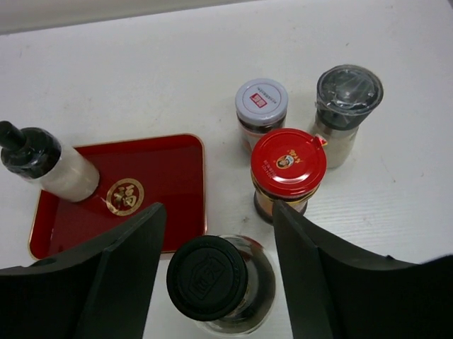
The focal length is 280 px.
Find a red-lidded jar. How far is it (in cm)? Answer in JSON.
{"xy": [288, 170], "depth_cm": 23.8}
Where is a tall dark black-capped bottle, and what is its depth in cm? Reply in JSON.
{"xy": [218, 282], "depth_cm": 10.3}
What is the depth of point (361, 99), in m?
0.264
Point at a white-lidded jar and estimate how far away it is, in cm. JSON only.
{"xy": [261, 105], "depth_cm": 31.7}
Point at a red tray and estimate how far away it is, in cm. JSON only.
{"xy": [163, 183], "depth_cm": 39.5}
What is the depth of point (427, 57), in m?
0.434
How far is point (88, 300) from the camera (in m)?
0.068
